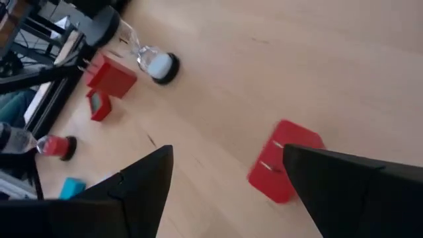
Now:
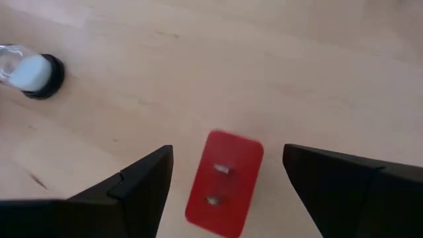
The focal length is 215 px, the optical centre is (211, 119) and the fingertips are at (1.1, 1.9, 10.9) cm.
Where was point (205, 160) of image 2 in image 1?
[271, 139]
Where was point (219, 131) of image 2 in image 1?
[287, 121]
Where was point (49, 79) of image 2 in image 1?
[169, 70]
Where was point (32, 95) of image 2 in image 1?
[156, 81]
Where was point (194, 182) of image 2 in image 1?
[260, 156]
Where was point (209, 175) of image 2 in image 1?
[272, 151]
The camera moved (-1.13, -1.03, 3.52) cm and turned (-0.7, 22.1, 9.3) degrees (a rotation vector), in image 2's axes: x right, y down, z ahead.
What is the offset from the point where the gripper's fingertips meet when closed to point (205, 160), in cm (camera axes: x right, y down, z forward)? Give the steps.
In image 1: (271, 139)
Lens distortion: small
With the camera's turn undone = (271, 139) rotated by (0.7, -22.1, -9.3) degrees = (189, 133)
Disparity in y = 133 - 160 = -27 px
Pixels from centre = 133 - 119 = 14 px
Depth = (focal length * move down - pixels from centre * move ahead) / disparity = (215 * (-1.03) - 14 * 3.52) / (-27) = (-221.45 - 49.28) / (-27) = -270.73 / (-27) = 10.0 cm
Right of the camera = (x - centre x) * depth / focal length = (205 - 211) * 10.0 / 215 = -0.3 cm
Down from the camera = (y - centre y) * depth / focal length = (160 - 119) * 10.0 / 215 = 1.9 cm
Offset = (right, down, depth) - fingertips = (-0.3, 1.9, 10.0) - (1.1, 1.9, 10.9) = (-1.4, 0.0, -0.9) cm
Between the fingers? yes
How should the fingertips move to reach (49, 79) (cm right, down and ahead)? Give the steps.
In image 1: (169, 70)
Lens distortion: small, but there's too little parallax to triangulate reliably
Estimated depth: about 20.0 cm
Right of the camera: about -15.3 cm
Down from the camera: about -3.8 cm
Offset = (right, down, depth) - fingertips = (-15.3, -3.8, 20.0) - (1.1, 1.9, 10.9) = (-16.4, -5.7, 9.1) cm
Between the fingers? no
